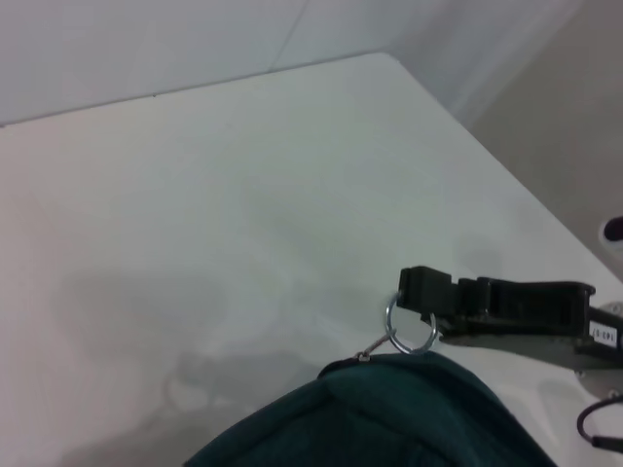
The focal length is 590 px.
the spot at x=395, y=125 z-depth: 25.8 inches
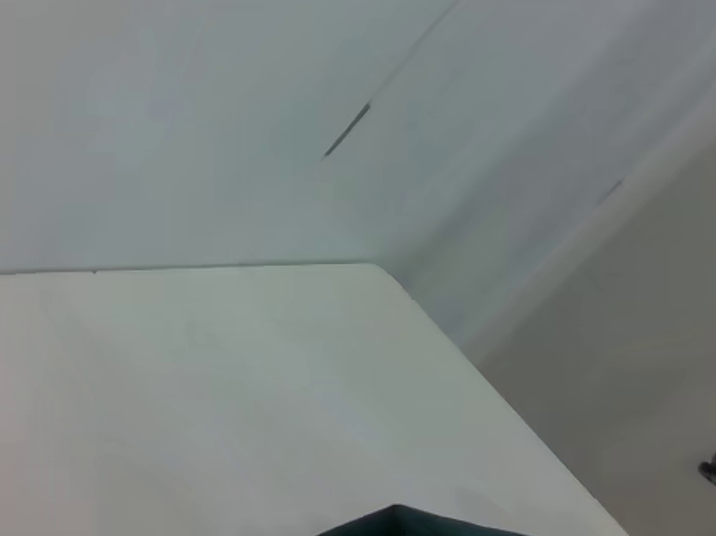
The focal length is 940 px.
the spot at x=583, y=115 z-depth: 35.6 inches
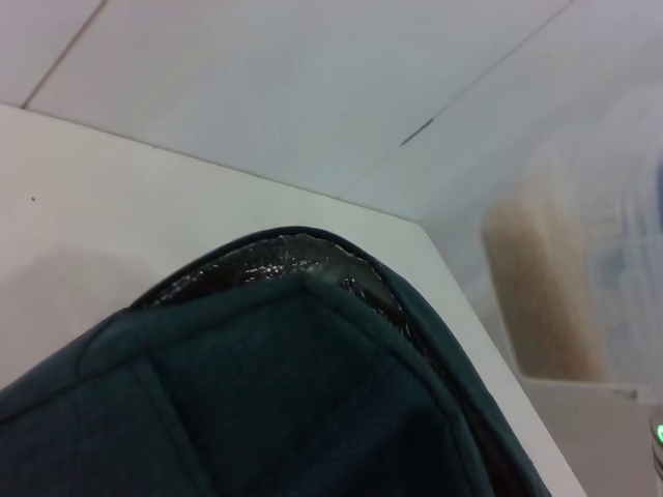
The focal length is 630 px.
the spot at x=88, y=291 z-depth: 14.9 inches
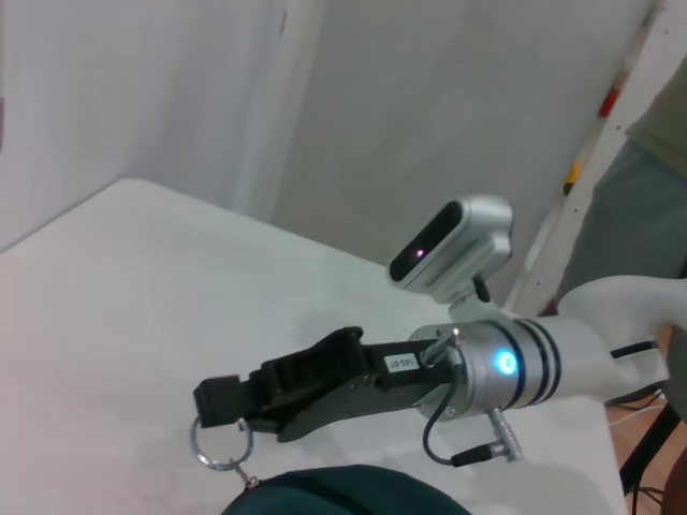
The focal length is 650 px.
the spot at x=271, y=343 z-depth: 23.2 inches
